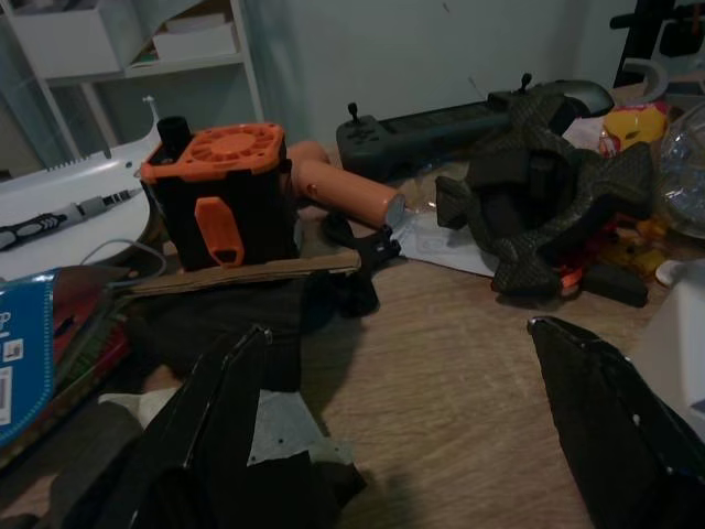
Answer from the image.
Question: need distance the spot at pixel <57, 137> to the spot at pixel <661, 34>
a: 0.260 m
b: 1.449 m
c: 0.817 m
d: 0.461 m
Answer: b

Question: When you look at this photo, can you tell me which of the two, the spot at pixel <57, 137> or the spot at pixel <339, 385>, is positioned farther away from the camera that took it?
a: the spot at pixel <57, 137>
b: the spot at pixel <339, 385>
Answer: a

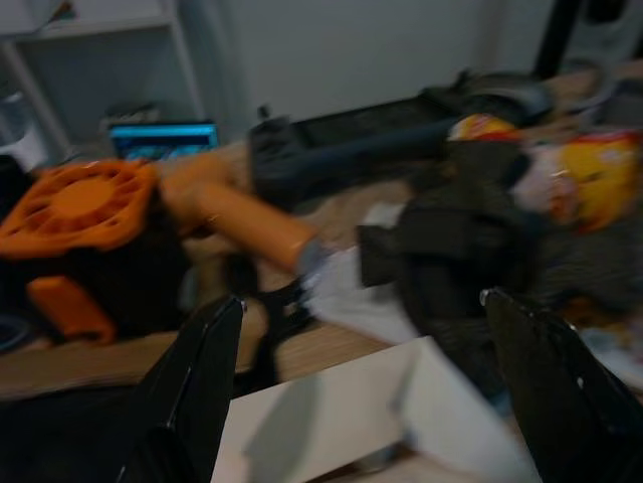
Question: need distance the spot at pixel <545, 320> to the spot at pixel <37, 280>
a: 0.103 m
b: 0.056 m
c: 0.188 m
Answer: c

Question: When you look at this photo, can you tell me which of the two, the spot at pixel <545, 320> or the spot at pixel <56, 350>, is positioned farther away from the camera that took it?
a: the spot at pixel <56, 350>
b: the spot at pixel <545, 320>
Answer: a

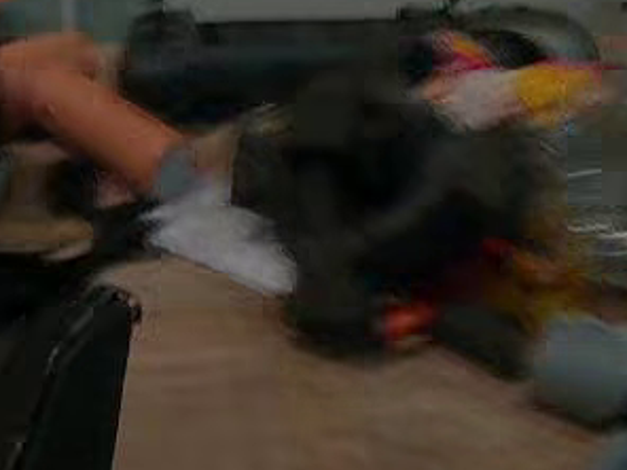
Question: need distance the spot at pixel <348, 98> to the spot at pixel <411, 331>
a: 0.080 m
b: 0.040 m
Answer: a

